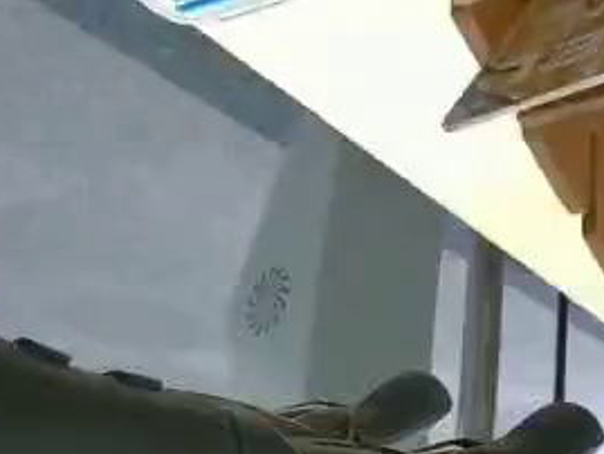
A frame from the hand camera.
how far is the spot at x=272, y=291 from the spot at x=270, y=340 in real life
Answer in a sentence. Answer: Going straight from the spot at x=270, y=340 to the spot at x=272, y=291 covers 0.2 ft.
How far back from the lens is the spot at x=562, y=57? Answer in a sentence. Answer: In this image, the depth of the spot at x=562, y=57 is roughly 0.4 ft.
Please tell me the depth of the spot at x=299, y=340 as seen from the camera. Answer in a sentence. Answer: The distance between the lens and the spot at x=299, y=340 is 3.9 ft.
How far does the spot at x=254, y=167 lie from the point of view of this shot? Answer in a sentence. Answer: From the look of it, the spot at x=254, y=167 is 6.7 ft from the camera.
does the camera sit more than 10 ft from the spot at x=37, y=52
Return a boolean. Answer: false
